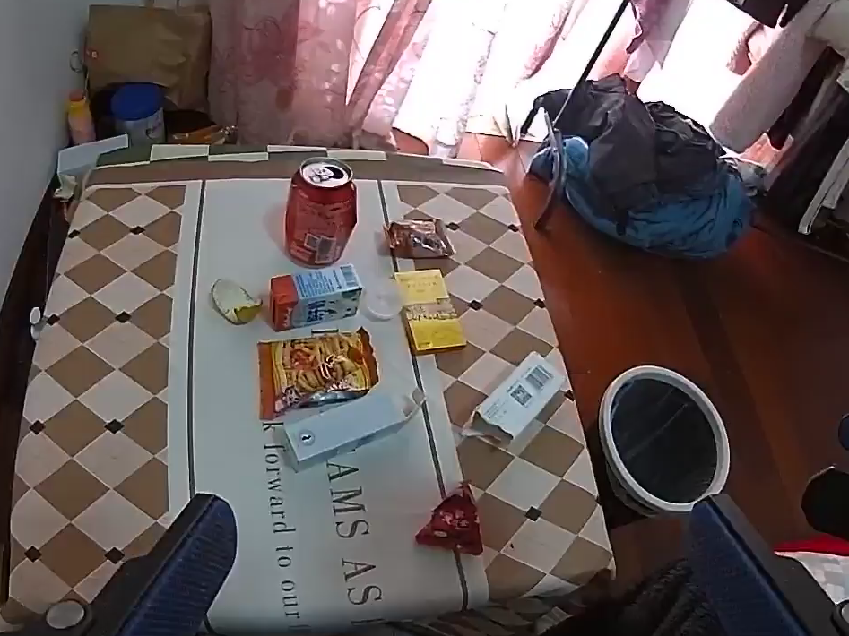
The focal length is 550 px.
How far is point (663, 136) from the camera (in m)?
1.243
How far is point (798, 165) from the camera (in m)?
1.202
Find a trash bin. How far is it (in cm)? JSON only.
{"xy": [665, 437], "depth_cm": 94.2}
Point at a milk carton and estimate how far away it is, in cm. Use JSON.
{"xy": [313, 296], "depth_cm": 50.5}
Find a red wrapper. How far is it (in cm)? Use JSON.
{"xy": [452, 519], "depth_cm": 44.5}
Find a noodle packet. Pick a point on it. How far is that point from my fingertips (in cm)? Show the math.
Where the fingertips would meet: at (456, 481), depth ≈ 13.1 cm
Noodle packet: at (318, 372), depth ≈ 50.6 cm
Forward = object depth − fingertip depth = 50.6 − 13.1 = 37.5 cm
Right of the fingertips ≈ -13.0 cm
Down from the fingertips ≈ -0.3 cm
Straight-line distance = √(forward² + right² + down²) = √(37.5² + (-13.0)² + (-0.3)²) = 39.7 cm
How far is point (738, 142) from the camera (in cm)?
116.7
